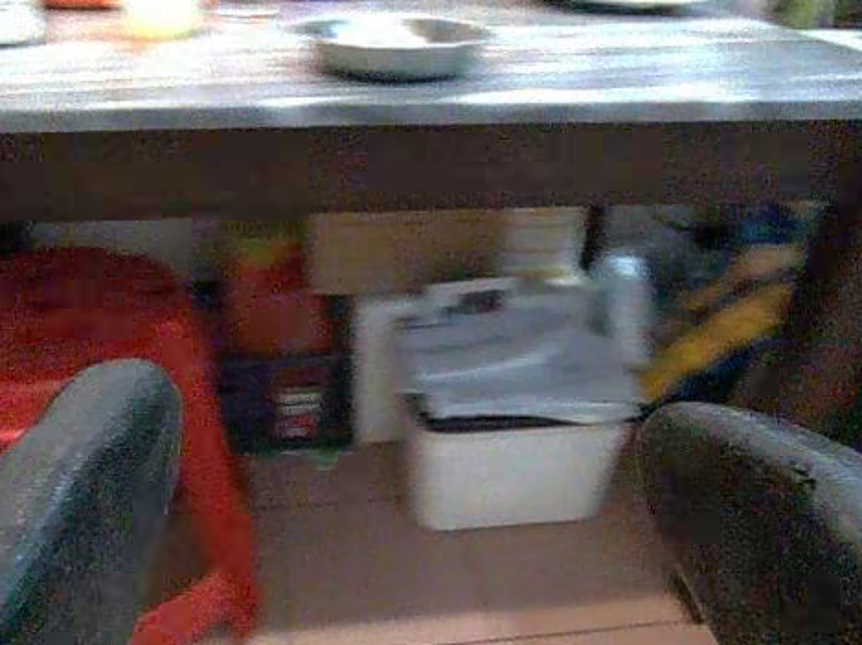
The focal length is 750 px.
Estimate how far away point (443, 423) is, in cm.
97.7
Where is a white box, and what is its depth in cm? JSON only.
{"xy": [508, 476], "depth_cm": 105.3}
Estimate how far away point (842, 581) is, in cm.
6.6
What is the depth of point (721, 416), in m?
0.092
